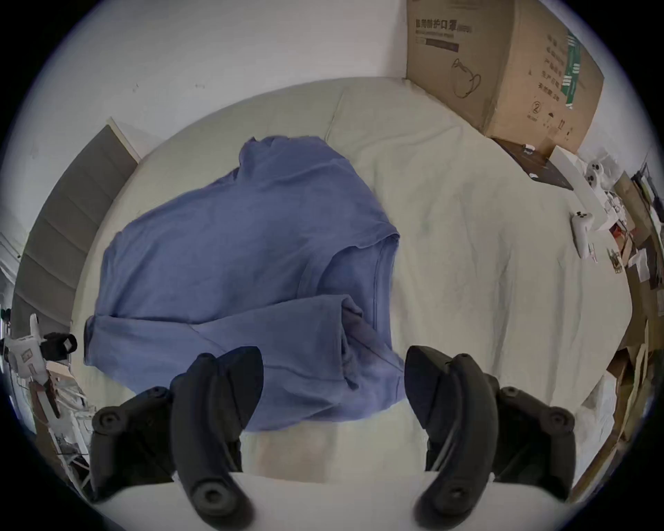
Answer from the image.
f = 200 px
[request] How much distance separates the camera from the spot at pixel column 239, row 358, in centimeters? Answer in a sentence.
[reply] The camera sees the spot at pixel column 239, row 358 at a depth of 8.9cm.
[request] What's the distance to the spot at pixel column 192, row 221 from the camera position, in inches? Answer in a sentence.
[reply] Looking through the camera, the spot at pixel column 192, row 221 is about 11.0in away.
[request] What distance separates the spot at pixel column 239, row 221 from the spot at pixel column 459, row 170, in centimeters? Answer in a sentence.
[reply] The vector from the spot at pixel column 239, row 221 to the spot at pixel column 459, row 170 has a length of 35.8cm.
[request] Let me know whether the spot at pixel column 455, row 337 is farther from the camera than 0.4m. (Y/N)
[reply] N
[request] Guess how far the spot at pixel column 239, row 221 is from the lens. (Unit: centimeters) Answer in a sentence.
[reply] The range from the camera to the spot at pixel column 239, row 221 is 25.9cm.
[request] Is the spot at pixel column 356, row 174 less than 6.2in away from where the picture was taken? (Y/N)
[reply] N
